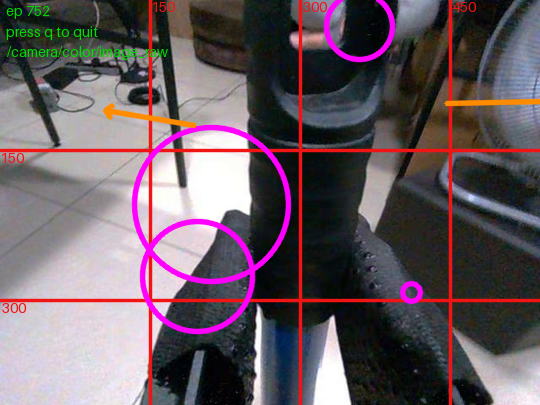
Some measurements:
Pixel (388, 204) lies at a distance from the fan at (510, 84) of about 13in.
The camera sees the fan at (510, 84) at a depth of 24in.
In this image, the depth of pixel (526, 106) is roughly 24in.
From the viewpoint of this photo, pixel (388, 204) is 32in away.
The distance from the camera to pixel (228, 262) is 3in.
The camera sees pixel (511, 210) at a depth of 27in.
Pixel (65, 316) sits 31in from the camera.
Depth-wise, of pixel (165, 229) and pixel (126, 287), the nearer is pixel (126, 287).
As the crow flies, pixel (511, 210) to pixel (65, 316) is 39in.
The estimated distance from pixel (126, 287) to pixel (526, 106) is 37in.
